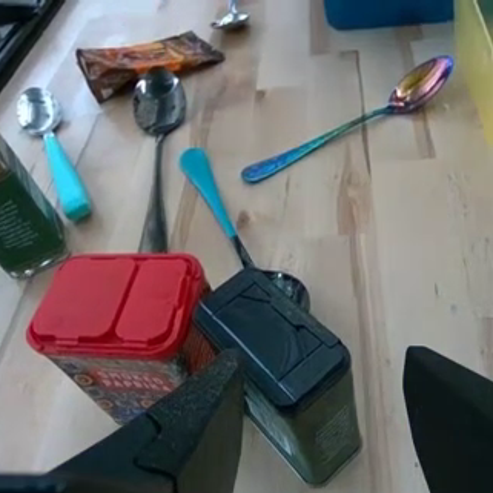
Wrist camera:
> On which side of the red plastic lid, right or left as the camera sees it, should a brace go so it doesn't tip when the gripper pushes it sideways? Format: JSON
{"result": "left"}
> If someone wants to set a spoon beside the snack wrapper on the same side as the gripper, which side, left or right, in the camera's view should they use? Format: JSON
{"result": "right"}
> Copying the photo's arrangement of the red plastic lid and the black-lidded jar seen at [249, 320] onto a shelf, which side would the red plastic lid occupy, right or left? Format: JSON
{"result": "left"}
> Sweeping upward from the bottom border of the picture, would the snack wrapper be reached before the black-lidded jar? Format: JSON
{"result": "no"}
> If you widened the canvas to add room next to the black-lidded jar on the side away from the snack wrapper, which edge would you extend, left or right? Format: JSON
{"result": "right"}
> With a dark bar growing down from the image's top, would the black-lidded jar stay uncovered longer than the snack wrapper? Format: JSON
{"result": "yes"}
